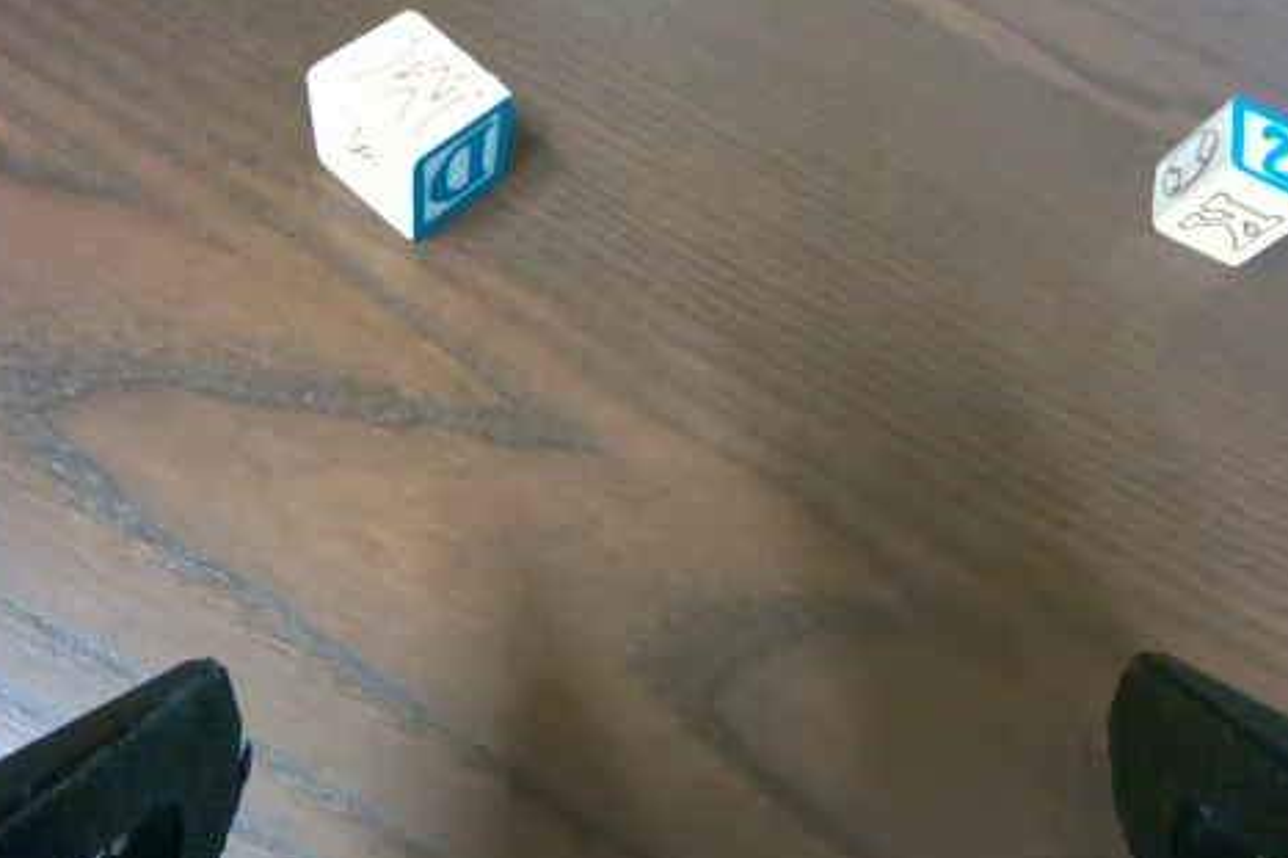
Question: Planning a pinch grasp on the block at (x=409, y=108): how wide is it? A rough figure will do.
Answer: My estimate is 4cm.

